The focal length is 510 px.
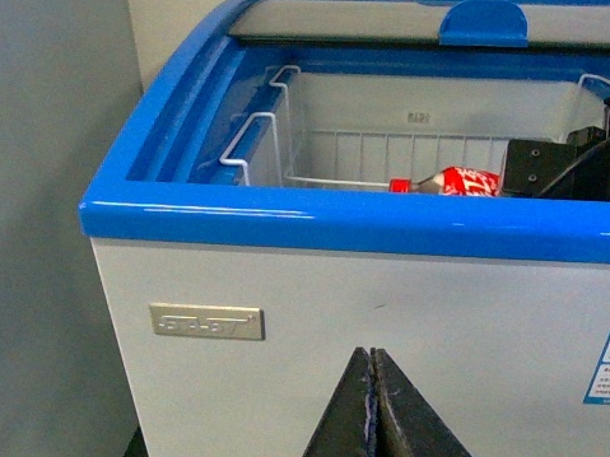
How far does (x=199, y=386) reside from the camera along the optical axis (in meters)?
0.334

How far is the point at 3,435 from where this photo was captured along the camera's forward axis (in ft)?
1.886

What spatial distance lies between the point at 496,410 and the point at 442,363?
0.056m

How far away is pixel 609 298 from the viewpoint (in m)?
0.271

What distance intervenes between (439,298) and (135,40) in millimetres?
742

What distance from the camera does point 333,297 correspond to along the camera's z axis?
11.33 inches

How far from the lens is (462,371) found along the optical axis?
0.304 metres

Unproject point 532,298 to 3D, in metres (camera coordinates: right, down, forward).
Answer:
(0.127, 0.039, 0.276)

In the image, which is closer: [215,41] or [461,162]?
[215,41]

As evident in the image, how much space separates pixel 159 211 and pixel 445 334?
0.175 metres

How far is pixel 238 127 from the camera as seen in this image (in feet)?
1.523

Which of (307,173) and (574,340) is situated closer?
(574,340)

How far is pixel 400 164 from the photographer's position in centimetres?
78.5

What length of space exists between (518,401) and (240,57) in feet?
1.225

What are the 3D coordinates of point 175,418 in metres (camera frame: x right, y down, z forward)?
(-0.091, 0.133, 0.352)

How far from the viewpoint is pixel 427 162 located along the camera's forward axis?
77.8cm

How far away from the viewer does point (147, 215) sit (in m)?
0.276

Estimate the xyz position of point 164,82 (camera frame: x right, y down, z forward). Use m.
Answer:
(-0.102, -0.107, 0.381)

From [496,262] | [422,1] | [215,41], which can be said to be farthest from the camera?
[422,1]

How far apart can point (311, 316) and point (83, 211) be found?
0.456 ft

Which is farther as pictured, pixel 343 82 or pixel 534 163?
pixel 343 82

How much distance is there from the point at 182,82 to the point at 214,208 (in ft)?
0.522

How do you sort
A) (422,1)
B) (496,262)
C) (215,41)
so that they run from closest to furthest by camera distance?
(496,262) → (215,41) → (422,1)
